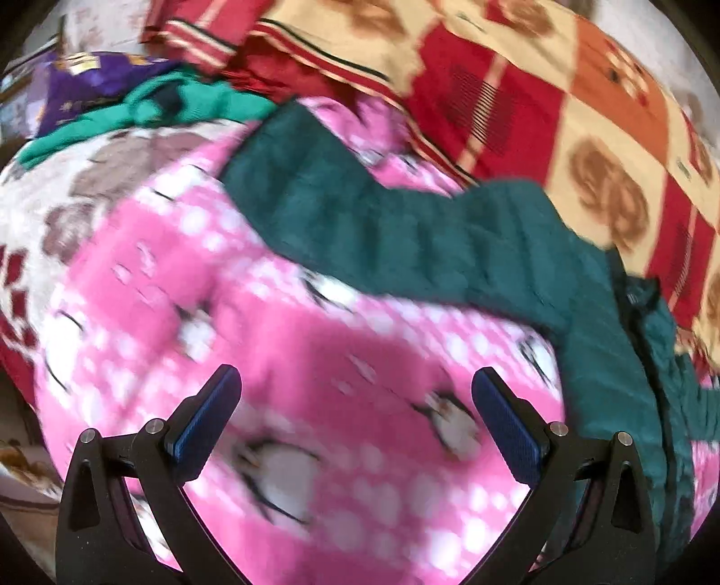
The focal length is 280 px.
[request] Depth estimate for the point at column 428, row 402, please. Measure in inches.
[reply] 6.4 in.
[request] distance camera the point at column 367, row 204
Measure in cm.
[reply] 26.1 cm.
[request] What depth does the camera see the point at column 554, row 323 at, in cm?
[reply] 18.9 cm.
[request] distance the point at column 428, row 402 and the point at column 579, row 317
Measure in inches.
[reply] 7.7 in.
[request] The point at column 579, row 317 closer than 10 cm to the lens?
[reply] No.
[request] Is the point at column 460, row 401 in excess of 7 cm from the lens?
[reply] Yes.
